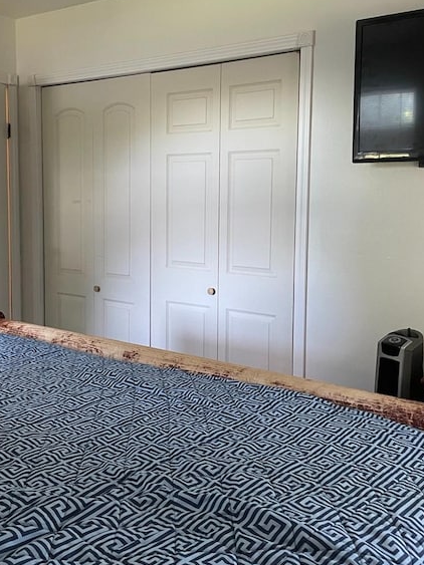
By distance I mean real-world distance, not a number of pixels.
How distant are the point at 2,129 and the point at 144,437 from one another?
3.00 m

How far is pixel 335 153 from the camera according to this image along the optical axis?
2.73 m

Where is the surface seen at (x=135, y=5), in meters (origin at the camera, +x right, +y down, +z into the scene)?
(-0.43, -1.55, 3.30)

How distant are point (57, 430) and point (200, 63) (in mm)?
2338

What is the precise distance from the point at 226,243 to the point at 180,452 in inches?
79.6

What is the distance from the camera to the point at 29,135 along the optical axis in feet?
12.8

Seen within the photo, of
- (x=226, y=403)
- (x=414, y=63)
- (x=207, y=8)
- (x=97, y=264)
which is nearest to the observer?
(x=226, y=403)

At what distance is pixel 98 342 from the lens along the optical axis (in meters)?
2.12

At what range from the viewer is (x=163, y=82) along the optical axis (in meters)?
3.31

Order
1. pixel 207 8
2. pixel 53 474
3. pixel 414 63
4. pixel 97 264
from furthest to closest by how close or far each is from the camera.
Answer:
pixel 97 264, pixel 207 8, pixel 414 63, pixel 53 474

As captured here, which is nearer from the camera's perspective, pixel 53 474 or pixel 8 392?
pixel 53 474

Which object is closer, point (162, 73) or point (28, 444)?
point (28, 444)

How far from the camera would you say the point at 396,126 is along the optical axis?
2.42m

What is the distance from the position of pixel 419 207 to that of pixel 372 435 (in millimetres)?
1451

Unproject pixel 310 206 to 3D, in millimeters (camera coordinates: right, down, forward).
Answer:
(463, -359, 2825)

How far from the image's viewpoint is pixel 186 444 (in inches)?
49.9

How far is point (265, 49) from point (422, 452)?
220 centimetres

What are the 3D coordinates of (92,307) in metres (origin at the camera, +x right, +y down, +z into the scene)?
(-0.75, 0.16, 3.79)

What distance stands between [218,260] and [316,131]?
33.6 inches

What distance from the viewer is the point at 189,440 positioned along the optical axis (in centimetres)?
129

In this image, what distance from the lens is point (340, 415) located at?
4.75 ft

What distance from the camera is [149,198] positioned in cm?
345
